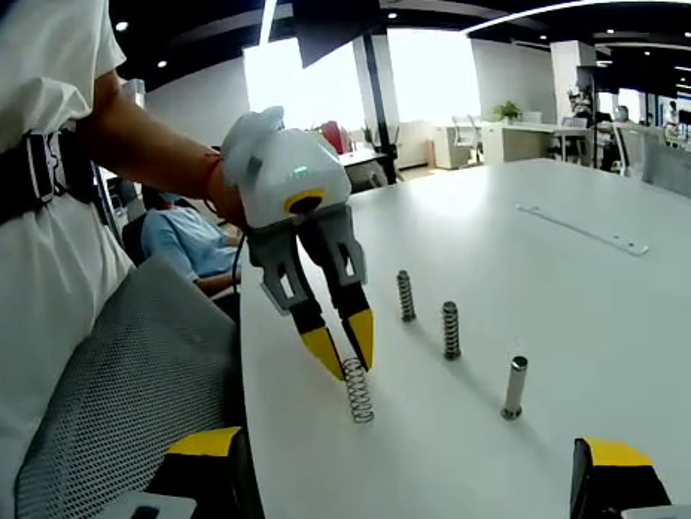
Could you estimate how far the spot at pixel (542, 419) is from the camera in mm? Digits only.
183
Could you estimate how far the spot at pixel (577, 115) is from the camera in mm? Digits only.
3107
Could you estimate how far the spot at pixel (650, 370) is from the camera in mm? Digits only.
172
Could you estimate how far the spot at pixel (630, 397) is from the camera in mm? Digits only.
161
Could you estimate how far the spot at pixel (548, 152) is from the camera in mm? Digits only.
3547
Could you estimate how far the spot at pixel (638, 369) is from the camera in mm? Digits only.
180
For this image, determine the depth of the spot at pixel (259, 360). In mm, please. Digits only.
335
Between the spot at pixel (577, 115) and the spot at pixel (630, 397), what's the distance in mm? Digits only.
4592
